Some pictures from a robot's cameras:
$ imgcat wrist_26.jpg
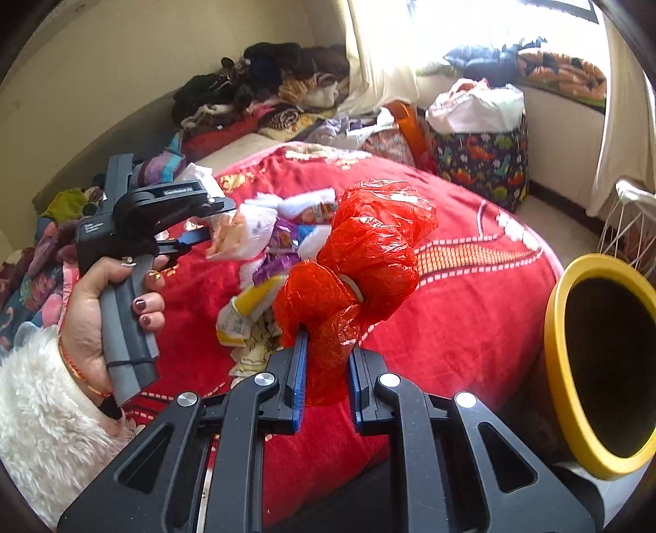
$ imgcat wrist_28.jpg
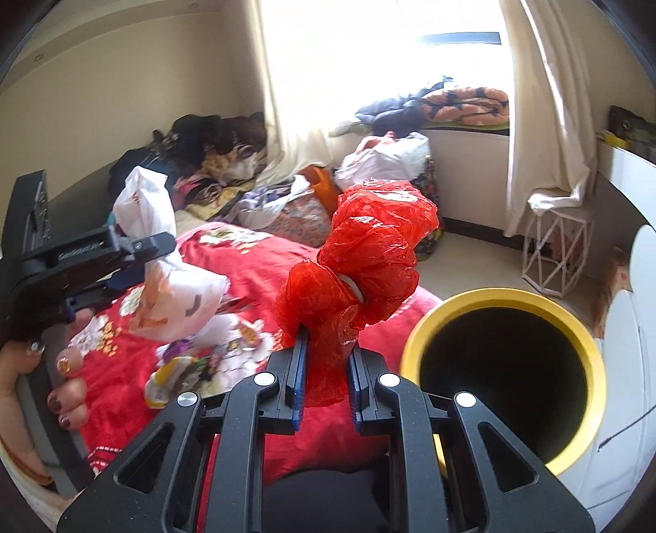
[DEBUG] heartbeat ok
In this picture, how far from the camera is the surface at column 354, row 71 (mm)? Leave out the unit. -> 1455
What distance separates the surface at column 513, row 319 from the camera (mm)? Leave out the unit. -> 282
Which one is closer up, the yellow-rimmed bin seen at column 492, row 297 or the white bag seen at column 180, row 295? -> white bag
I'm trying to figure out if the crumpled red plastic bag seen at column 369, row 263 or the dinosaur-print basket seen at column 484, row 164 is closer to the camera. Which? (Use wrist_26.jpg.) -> crumpled red plastic bag
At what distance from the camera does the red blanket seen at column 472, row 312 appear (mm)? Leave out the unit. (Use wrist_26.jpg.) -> 205
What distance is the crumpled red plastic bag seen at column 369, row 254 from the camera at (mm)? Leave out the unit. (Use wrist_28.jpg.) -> 107
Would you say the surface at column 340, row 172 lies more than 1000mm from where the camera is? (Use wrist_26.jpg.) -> no
